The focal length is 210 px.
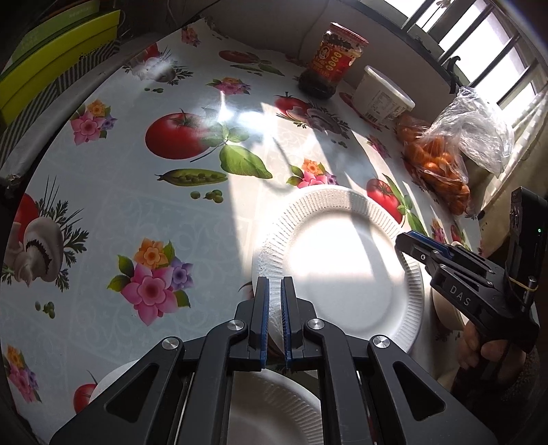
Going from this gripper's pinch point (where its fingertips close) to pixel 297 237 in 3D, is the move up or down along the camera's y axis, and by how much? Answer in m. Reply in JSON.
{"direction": "up", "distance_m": 0.029}

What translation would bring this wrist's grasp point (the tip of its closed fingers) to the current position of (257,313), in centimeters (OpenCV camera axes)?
(-0.6, 0.2, -4.3)

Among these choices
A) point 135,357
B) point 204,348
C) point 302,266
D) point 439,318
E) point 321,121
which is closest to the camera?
point 204,348

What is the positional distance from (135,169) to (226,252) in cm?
10.5

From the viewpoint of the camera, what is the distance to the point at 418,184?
30.5cm

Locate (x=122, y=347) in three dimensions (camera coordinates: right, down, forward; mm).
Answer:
(-97, 76, 94)

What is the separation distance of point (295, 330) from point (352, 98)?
419 mm

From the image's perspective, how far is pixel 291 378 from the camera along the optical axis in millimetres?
123

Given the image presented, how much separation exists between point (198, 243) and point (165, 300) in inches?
1.81

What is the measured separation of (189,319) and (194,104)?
0.213 meters

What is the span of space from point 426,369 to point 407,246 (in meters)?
0.165

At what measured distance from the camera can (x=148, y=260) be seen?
12.4cm

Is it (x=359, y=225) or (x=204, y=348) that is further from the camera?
(x=359, y=225)

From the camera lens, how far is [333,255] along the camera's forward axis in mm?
165

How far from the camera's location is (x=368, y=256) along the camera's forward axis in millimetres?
178

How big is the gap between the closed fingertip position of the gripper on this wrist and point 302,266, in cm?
3.1

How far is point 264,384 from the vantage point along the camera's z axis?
9.8cm

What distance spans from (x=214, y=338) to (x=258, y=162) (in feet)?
0.516

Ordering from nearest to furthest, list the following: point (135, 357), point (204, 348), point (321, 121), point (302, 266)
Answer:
point (204, 348) → point (135, 357) → point (302, 266) → point (321, 121)

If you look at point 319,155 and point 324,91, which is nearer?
point 319,155

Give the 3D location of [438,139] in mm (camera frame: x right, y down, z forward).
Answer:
(325, -177, 287)

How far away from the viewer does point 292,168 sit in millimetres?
200

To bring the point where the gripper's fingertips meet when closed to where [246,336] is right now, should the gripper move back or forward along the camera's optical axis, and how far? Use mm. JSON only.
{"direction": "back", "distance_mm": 55}

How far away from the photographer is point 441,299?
0.178 metres

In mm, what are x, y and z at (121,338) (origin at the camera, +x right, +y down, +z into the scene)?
(-98, 70, 96)

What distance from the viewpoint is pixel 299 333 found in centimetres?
7.4

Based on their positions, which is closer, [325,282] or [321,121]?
[325,282]
